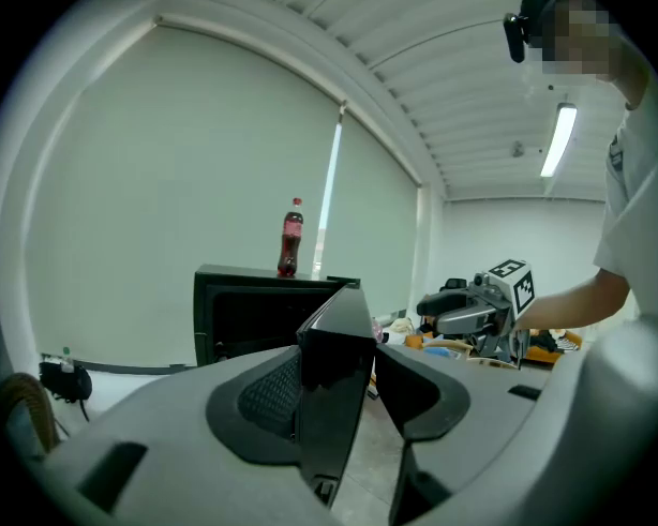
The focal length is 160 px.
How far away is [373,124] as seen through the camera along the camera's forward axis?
1.320 meters

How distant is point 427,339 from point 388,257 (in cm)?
108.3

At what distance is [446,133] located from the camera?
1430mm

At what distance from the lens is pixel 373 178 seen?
1.474 m

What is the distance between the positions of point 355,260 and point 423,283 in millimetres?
1420

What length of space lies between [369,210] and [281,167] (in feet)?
2.876

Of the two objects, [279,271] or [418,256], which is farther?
[418,256]

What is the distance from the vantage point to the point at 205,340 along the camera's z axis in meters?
0.237

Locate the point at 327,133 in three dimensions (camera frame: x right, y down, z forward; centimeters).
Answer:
(-2.0, -102.2, 108.2)

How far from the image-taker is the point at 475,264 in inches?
92.26

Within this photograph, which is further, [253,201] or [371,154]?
[371,154]

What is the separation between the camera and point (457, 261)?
2.568 metres

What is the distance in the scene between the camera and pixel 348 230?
129.4cm

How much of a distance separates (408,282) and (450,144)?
2046mm

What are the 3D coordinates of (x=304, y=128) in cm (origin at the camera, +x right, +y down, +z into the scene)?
(-17.7, -96.0, 95.7)

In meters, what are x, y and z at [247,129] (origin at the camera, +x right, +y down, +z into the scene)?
(-0.474, -0.767, 0.722)

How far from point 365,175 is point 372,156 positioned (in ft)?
0.913

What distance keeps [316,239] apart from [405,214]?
147.3 centimetres

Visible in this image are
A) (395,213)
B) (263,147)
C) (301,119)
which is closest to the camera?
(263,147)

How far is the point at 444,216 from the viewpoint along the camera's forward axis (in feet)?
9.117

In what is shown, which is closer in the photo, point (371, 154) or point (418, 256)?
point (371, 154)

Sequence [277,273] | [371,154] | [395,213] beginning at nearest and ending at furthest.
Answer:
[277,273] < [371,154] < [395,213]

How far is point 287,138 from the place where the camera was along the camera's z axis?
35.09 inches
